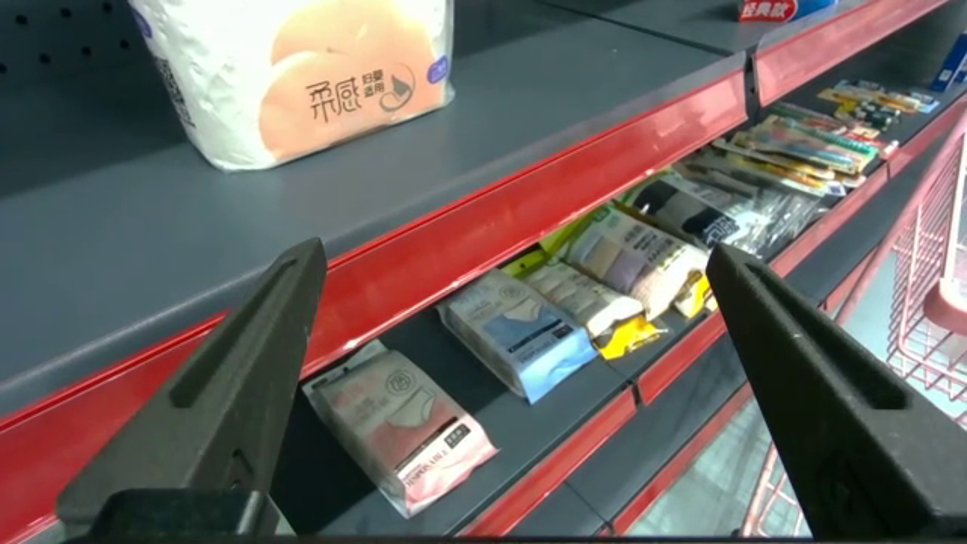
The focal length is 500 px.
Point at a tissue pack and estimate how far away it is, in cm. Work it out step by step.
Pixel: (519, 333)
Opposite edges: (486, 363), (548, 301)
Apparent span = sqrt((548 - 486)^2 + (363 - 301)^2) = 88 px
Real span: about 12.7 cm
Distance = focal length * real span / apparent span = 500 * 12.7 / 88 = 72.2 cm
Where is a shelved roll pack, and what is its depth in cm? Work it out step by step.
Pixel: (293, 74)
Opposite edges: (166, 85), (447, 85)
Apparent span = 447 - 166 = 281 px
Real span: about 15.0 cm
Distance = focal length * real span / apparent span = 500 * 15.0 / 281 = 26.7 cm
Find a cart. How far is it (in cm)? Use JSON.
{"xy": [925, 241], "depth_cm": 64.0}
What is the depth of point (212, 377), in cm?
8.5
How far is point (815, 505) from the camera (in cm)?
8.7
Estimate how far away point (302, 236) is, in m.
0.22
